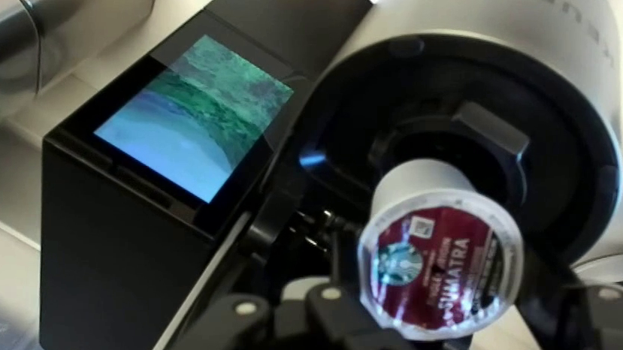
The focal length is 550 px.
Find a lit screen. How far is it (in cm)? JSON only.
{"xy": [194, 118], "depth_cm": 25.5}
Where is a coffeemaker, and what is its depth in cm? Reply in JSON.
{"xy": [503, 4], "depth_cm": 18.2}
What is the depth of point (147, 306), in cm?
28.0
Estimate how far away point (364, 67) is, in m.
0.186
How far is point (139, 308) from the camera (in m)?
0.285
